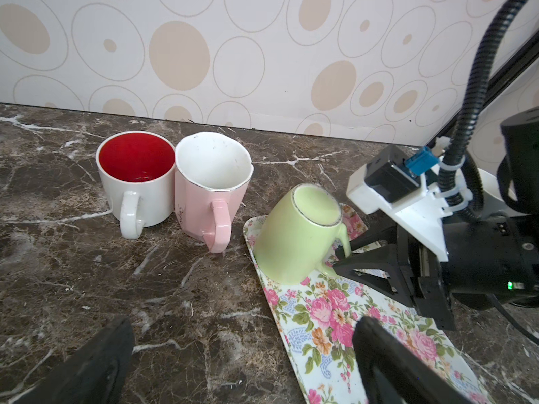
Query: Does moving the gripper forward 70 millimetres result in the fingertips stopping short of the green mug located at [303, 226]? Answer yes or no.
Result: Yes
Query: Is the red-lined mug located at [134, 156] located at a straight-line distance greater than 400 millimetres from the gripper's fingertips? Answer yes or no.
Result: No
Query: In this photo, with respect to the red-lined mug located at [134, 156], does the green mug located at [303, 226] appear left or right?
Result: Right
Query: Toward which side of the frame must the red-lined mug located at [134, 156] be moved to get to the flowered tray located at [318, 309]? Say left or right.
Result: Right
Query: So if the pink mug located at [213, 174] were to go to where the red-lined mug located at [134, 156] is, what's that move in the camera's left/right, up/down and forward/back? In mm, please.
Result: Left by 102 millimetres; up by 23 millimetres; forward by 6 millimetres
Query: The pink mug located at [213, 174] stays where it is. Does the flowered tray located at [318, 309] need to move up or down in the image to get there?
Result: Up
